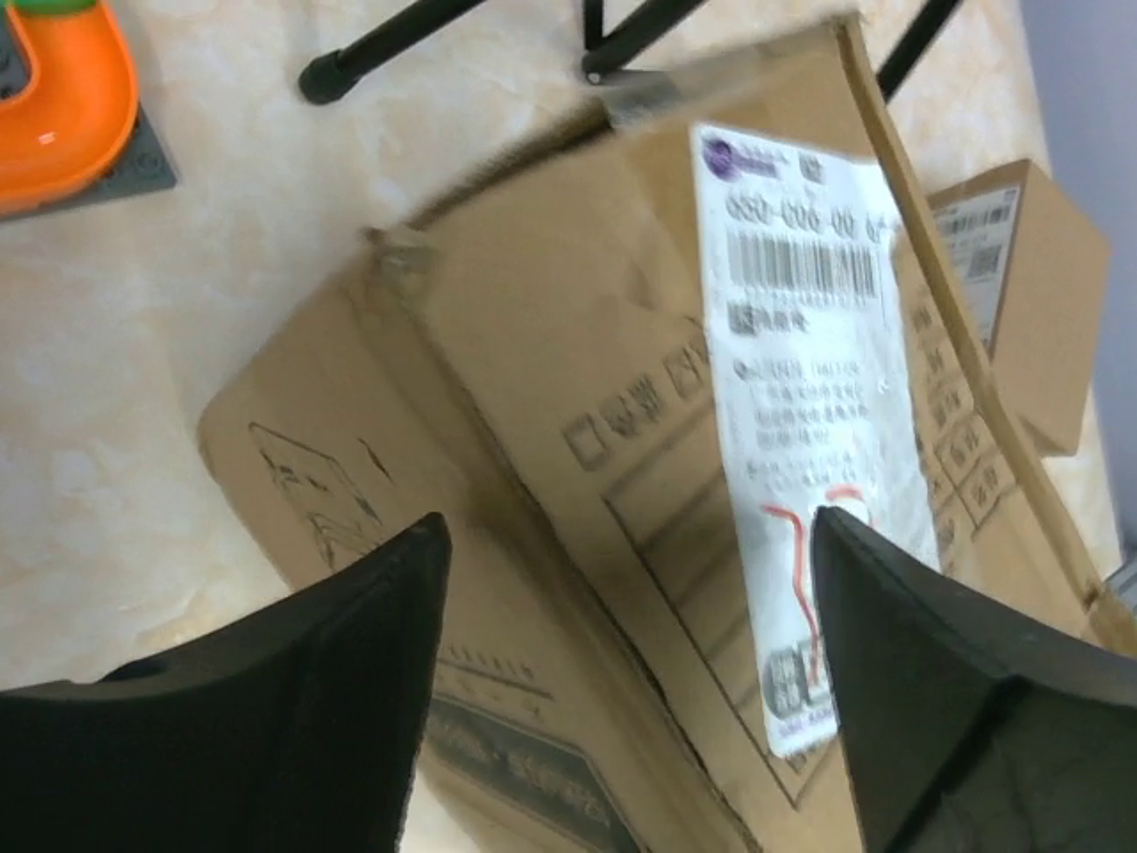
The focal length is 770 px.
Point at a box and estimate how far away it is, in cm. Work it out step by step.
Location: (1027, 244)
Endpoints: (997, 167), (1085, 398)
Size in pixels = sqrt((1085 - 997)^2 + (398 - 167)^2) = 247 px
Physical size ≈ 17.5 cm
Distance = focal length * physical size / size in pixels = 770 * 17.5 / 247 = 54.6 cm
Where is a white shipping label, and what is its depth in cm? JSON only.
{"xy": [974, 223], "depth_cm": 53.9}
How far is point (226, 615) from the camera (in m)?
0.319
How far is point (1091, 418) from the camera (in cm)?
75.3
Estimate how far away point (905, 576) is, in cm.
10.9
